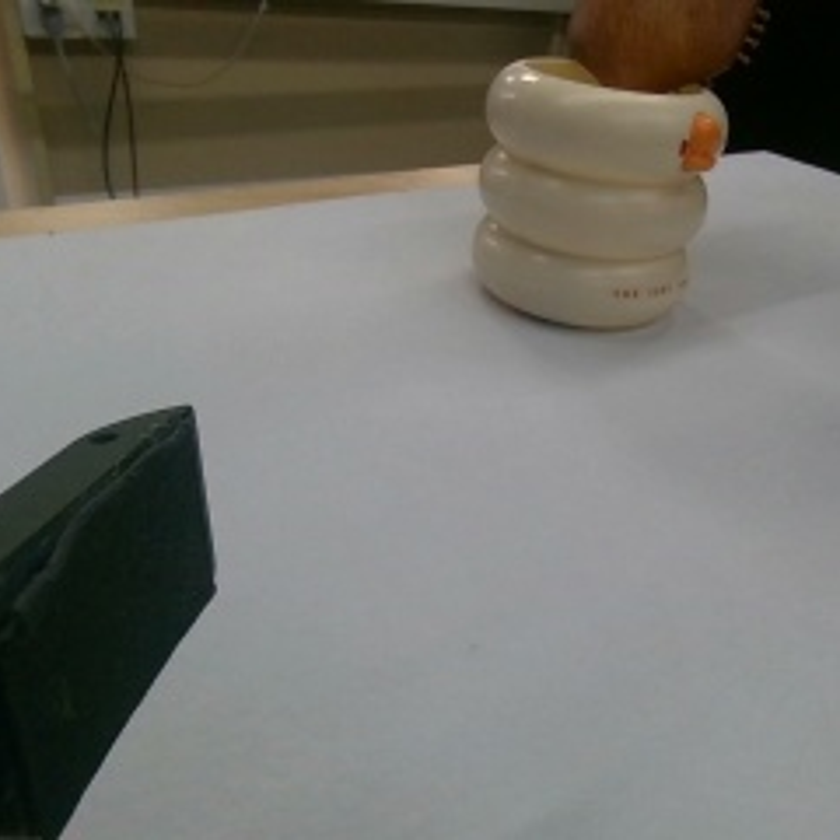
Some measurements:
- object width the cream holder at 600,159: 9.6cm.
